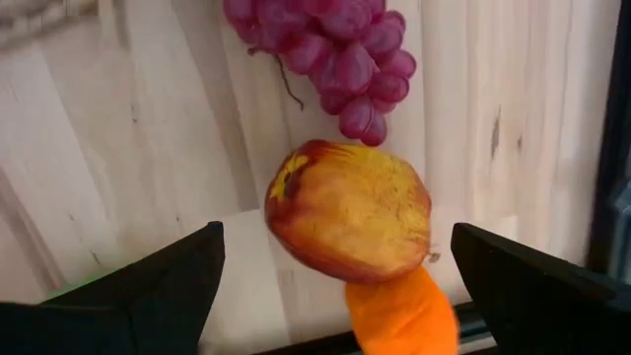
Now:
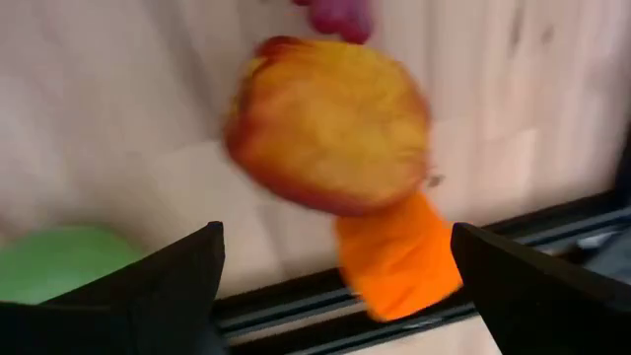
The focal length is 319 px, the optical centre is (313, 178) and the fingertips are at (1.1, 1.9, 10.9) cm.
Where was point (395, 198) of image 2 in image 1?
[404, 270]
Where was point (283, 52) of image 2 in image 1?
[323, 154]
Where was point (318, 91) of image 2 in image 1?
[349, 185]
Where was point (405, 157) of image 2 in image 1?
[414, 236]
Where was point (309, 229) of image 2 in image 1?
[322, 294]
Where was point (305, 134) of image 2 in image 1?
[338, 217]
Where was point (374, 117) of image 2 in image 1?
[389, 206]
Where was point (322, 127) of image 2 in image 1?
[352, 212]
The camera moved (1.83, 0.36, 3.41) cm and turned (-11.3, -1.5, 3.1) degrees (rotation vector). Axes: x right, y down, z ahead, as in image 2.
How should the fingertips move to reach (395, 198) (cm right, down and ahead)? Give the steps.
In image 1: (404, 270)
Lens distortion: small
Corrected for the turn = (404, 270) rotated by (11.3, 1.5, -3.1) degrees = (413, 200)
Shift in x = 413 − 395 = 18 px
Pixels from centre = 413 − 313 = 100 px
Depth = (focal length × move right − pixels from centre × move ahead) ÷ shift = (319 × 1.83 − 100 × 3.41) ÷ 18 = (583.77 − 341) ÷ 18 = 242.77 ÷ 18 = 13.5 cm
Right of the camera = (x − centre x) × depth ÷ focal length = (395 − 313) × 13.5 ÷ 319 = 3.5 cm
Down from the camera = (y − centre y) × depth ÷ focal length = (198 − 178) × 13.5 ÷ 319 = 0.8 cm
Offset = (right, down, depth) − fingertips = (3.5, 0.8, 13.5) − (1.1, 1.9, 10.9) = (2.4, -1.1, 2.6) cm
Between the fingers? no
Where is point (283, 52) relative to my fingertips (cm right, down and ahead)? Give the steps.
In image 1: (323, 154)
Lens distortion: small
Corrected for the turn = (323, 154) rotated by (11.3, 1.5, -3.1) degrees = (329, 88)
Shift in x = 329 − 283 = 46 px
Pixels from centre = 329 − 313 = 16 px
Depth = (focal length × move right − pixels from centre × move ahead) ÷ shift = (319 × 1.83 − 16 × 3.41) ÷ 46 = (583.77 − 54.56) ÷ 46 = 529.21 ÷ 46 = 11.5 cm
Right of the camera = (x − centre x) × depth ÷ focal length = (283 − 313) × 11.5 ÷ 319 = -1.1 cm
Down from the camera = (y − centre y) × depth ÷ focal length = (52 − 178) × 11.5 ÷ 319 = -4.5 cm
Offset = (right, down, depth) − fingertips = (-1.1, -4.5, 11.5) − (1.1, 1.9, 10.9) = (-2.2, -6.4, 0.6) cm
Between the fingers? no
